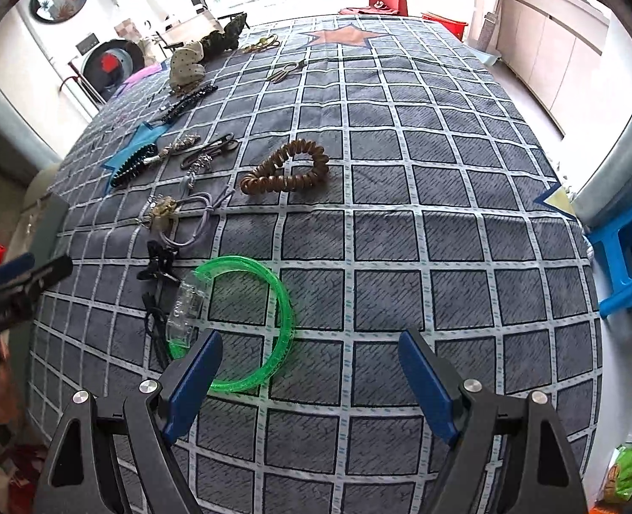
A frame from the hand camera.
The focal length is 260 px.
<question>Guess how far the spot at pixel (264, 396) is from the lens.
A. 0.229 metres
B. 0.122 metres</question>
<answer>B.</answer>
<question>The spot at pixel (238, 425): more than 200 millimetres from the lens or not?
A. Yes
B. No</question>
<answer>B.</answer>
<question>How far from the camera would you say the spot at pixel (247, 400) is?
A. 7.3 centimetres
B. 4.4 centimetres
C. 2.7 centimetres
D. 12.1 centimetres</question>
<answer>D.</answer>
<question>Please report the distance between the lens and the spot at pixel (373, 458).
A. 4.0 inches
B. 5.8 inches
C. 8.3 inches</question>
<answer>A.</answer>
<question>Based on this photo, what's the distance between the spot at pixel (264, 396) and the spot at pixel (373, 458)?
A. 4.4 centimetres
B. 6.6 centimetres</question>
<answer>B.</answer>
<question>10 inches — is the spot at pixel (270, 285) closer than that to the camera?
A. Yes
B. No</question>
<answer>A.</answer>
